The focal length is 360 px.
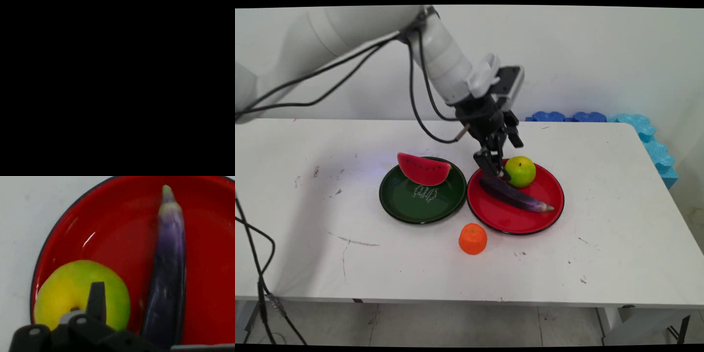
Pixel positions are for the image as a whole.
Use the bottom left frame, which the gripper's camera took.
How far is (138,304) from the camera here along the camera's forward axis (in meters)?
0.355

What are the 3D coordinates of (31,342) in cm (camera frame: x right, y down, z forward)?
(-2.9, 2.7, 12.3)

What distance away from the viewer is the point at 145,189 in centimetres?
36.3

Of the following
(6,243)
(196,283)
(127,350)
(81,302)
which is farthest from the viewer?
(6,243)

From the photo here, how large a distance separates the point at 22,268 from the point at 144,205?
15.0cm

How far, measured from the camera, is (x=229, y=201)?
0.335 metres

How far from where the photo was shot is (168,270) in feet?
1.092

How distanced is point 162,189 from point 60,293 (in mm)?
148

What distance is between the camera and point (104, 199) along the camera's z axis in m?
0.363

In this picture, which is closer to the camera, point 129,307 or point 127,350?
point 127,350

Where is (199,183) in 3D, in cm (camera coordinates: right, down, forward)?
(7.9, -7.8, 34.0)

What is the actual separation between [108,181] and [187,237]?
97mm

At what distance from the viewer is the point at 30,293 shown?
345 mm

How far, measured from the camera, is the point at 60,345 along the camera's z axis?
0.435 feet

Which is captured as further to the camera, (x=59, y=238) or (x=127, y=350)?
(x=59, y=238)

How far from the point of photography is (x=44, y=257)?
0.342 metres

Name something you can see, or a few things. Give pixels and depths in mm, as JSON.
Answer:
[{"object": "apple", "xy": [74, 296], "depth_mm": 299}, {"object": "eggplant", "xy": [167, 278], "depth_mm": 331}]

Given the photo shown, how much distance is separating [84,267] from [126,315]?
0.055 m
